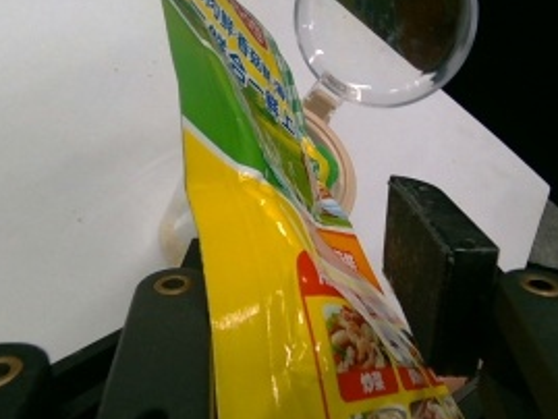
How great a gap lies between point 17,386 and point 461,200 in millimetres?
384

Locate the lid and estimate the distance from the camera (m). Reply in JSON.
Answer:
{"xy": [386, 23], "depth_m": 0.208}

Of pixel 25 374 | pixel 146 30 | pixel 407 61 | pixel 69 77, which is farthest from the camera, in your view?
pixel 146 30

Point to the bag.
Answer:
(279, 301)

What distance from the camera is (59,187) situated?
10.10 inches

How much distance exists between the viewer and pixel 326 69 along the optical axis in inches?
8.78

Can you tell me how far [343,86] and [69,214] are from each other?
16.5 centimetres

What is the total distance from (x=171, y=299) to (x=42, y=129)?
0.240m

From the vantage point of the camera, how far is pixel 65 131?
0.898ft

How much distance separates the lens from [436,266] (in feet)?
0.259

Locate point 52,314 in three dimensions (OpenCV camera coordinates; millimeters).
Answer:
(-114, 53, 226)

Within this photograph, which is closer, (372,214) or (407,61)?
(407,61)

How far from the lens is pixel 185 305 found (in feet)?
0.234

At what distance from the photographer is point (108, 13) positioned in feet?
1.080

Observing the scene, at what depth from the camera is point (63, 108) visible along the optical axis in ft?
0.919

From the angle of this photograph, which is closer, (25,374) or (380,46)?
(25,374)

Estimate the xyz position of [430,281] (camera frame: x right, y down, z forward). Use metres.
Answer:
(0.028, 0.013, 0.082)

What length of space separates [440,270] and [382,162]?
0.997 feet

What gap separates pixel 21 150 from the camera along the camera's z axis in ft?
0.846
